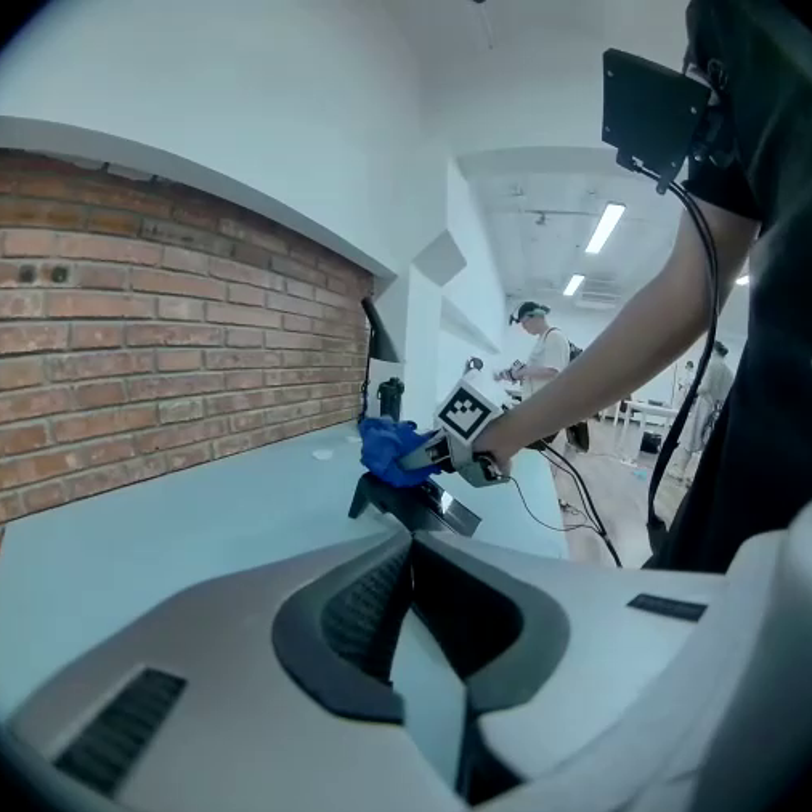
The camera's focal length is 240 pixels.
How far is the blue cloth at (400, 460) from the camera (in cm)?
40.2
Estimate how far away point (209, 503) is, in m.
0.37
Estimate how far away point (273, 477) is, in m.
0.51
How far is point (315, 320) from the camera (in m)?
0.80
